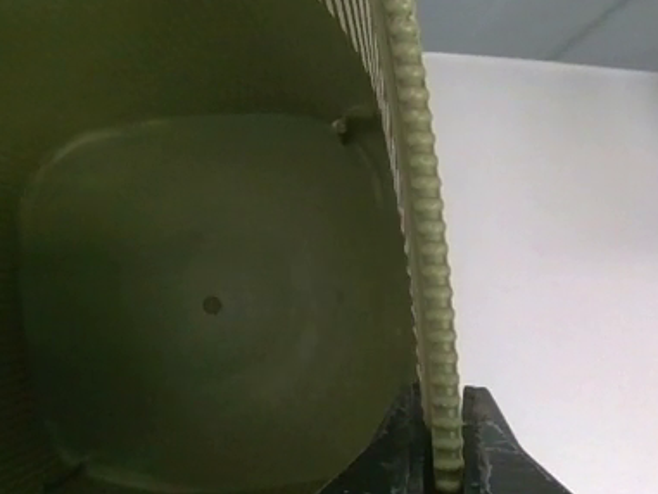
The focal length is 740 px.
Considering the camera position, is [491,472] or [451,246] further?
[451,246]

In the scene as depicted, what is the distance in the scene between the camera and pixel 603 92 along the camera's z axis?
528 millimetres

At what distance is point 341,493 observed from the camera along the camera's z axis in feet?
0.292

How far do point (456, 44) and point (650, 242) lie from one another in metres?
0.201

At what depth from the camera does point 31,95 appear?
0.897ft

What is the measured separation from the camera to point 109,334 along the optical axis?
0.291m

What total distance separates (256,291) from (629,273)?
0.326 m

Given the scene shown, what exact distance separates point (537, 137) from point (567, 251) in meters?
0.083

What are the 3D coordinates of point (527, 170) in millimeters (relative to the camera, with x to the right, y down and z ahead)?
(138, -53, 506)

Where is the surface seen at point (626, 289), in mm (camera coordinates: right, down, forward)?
(214, 30, 509)

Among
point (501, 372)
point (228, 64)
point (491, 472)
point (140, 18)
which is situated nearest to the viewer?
point (491, 472)

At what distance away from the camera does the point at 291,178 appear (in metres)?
0.300

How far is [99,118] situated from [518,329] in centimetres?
30.4

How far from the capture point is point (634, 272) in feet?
1.680

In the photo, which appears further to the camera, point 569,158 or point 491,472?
point 569,158

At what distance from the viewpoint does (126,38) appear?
0.859 ft

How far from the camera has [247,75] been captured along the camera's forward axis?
0.279m
